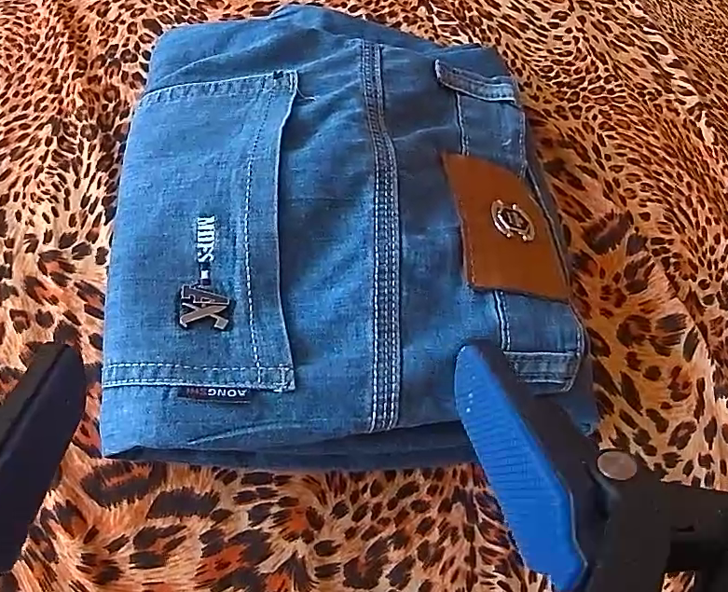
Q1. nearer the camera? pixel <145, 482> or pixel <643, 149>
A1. pixel <145, 482>

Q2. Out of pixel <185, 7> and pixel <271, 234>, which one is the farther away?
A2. pixel <185, 7>

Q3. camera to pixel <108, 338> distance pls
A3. 19.5 cm

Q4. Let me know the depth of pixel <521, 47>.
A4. 37.6 cm

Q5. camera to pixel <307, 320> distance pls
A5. 20.7 cm

